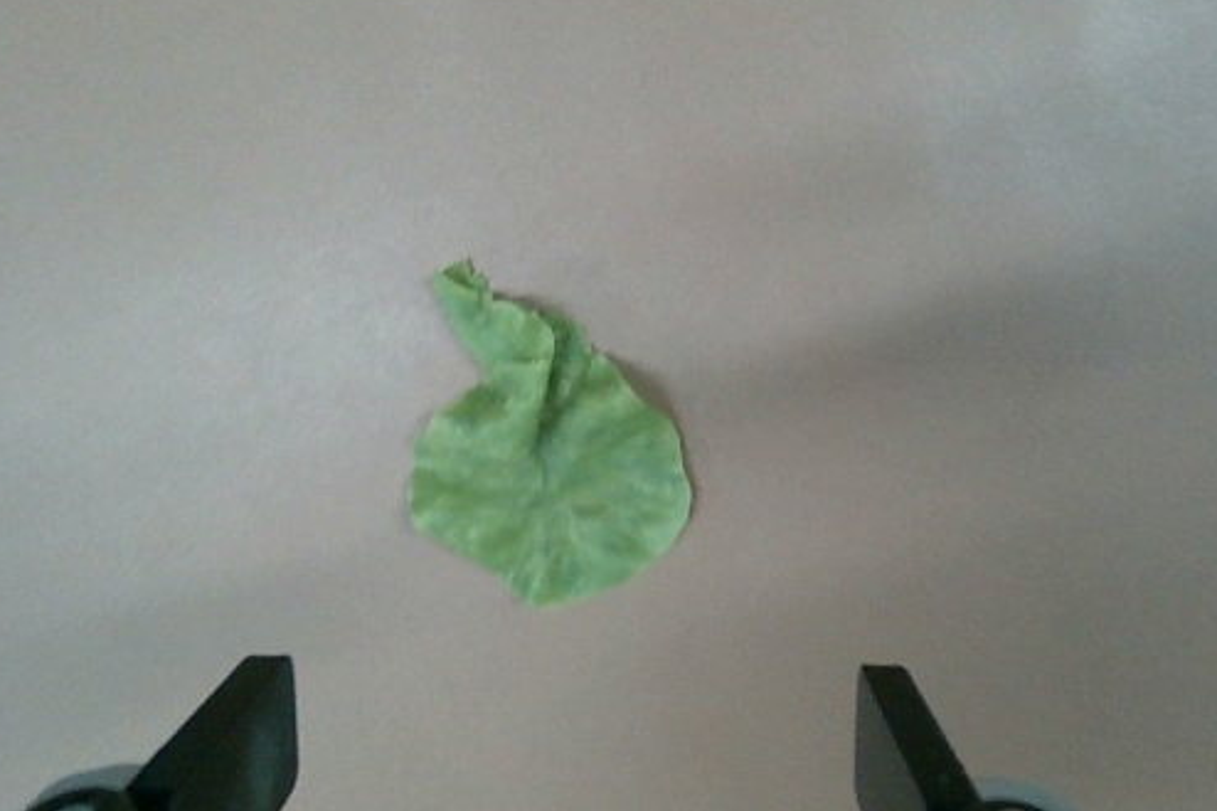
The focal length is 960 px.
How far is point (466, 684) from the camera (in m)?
0.413
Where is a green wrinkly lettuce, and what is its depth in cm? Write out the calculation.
Position in the image: (550, 476)
Edge pixels: (458, 553), (595, 351)
Size in pixels = sqrt((595 - 458)**2 + (553 - 351)**2) = 244 px
Real size ~ 10.3 cm
Distance = focal length * real size / size in pixels = 960 * 10.3 / 244 = 40.5 cm
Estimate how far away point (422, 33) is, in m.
0.385
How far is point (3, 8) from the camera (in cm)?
38.4
